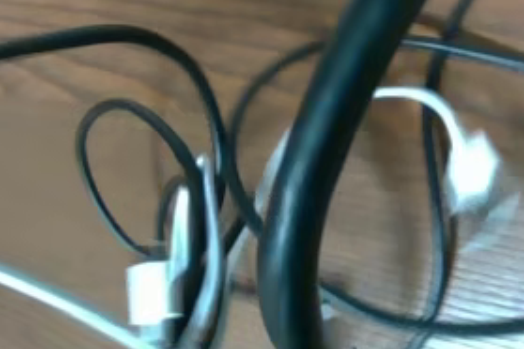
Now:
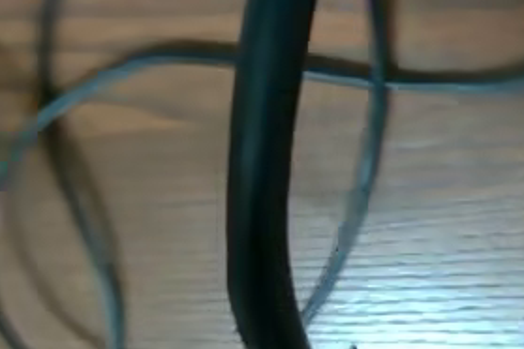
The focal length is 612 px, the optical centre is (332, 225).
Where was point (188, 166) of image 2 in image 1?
out of view
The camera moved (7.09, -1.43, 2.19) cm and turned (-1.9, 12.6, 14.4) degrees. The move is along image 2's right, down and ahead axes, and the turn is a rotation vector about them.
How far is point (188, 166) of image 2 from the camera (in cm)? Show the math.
In image 1: out of view, so can't triangulate
Depth ≈ 20.9 cm
